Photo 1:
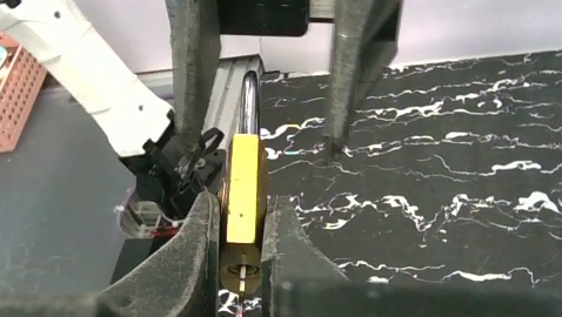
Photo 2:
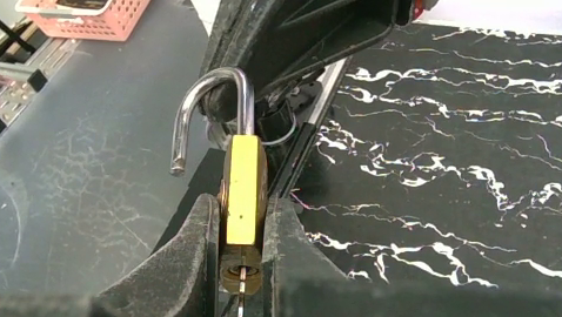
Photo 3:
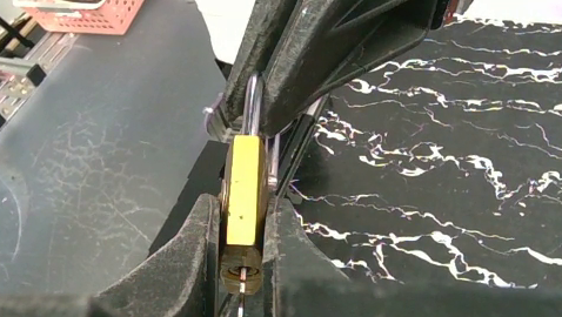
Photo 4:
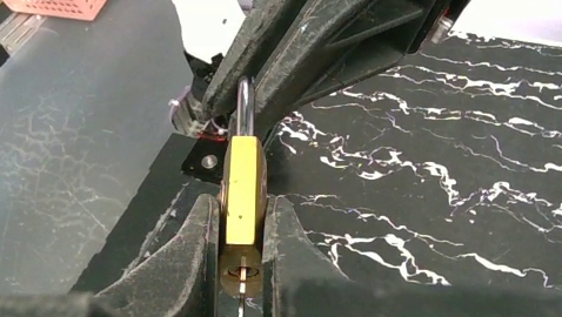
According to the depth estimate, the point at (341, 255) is 549mm from the camera.
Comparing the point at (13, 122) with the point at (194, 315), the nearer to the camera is the point at (194, 315).
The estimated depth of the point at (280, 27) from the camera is 154mm.
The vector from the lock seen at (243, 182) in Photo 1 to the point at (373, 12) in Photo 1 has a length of 83mm.
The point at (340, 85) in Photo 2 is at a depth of 710mm.
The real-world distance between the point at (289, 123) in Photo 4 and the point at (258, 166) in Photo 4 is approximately 541mm.
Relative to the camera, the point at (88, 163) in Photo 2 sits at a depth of 731mm.
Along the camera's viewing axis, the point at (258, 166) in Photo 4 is 133mm out.
